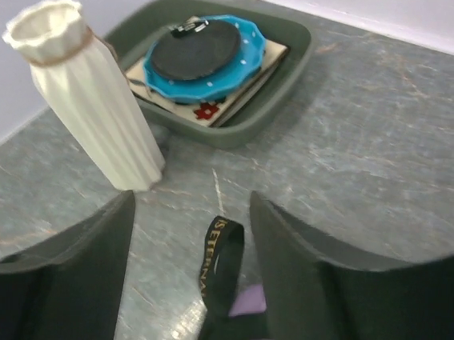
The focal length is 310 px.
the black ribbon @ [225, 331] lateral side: right
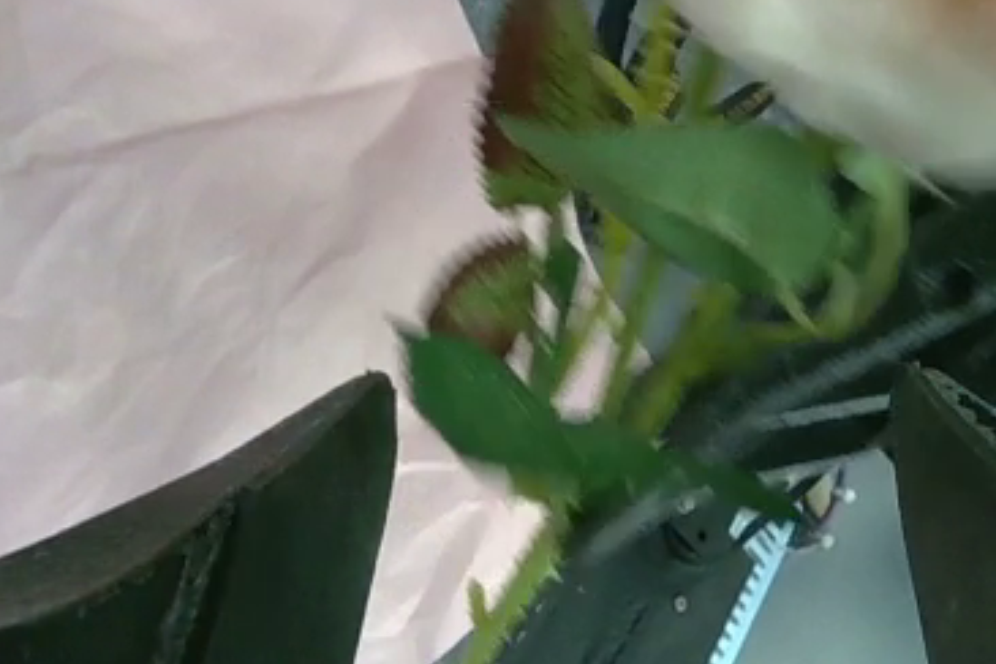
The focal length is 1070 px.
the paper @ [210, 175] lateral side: left
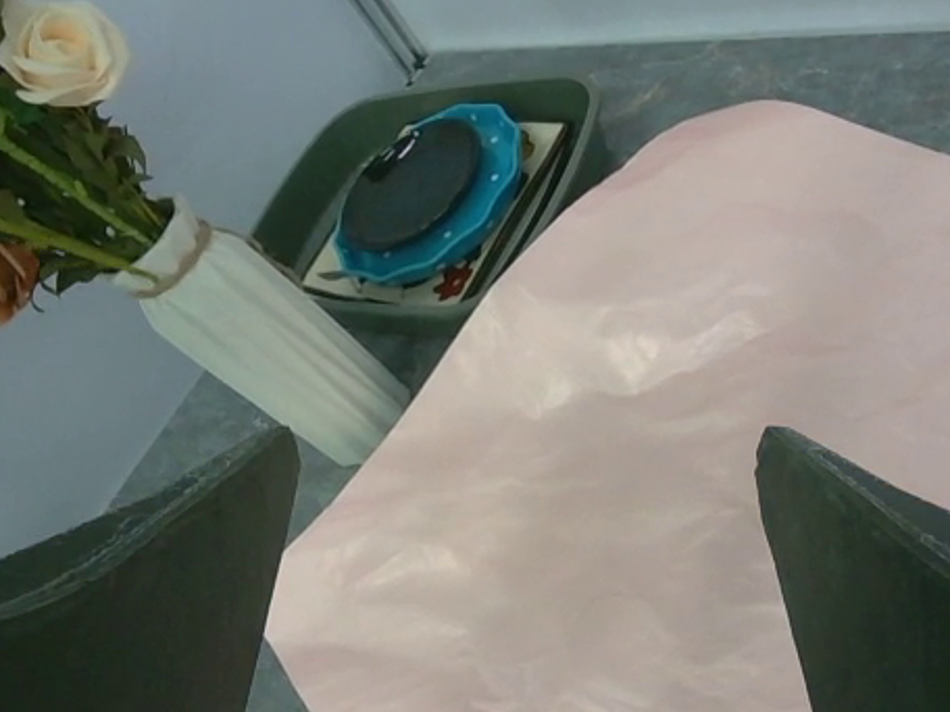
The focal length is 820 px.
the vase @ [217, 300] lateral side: left
